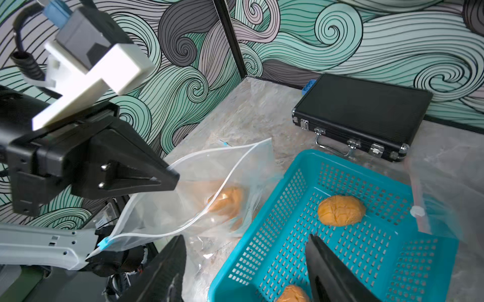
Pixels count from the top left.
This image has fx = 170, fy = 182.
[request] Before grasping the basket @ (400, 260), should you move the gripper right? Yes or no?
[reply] Yes.
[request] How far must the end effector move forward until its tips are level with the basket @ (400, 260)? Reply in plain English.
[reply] Measured along the approach axis, the fingertips are short of the basket @ (400, 260) by 13.3 centimetres.
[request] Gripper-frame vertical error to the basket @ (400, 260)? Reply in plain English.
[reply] The gripper's vertical error to the basket @ (400, 260), expressed in its own frame, is 22.2 centimetres down.
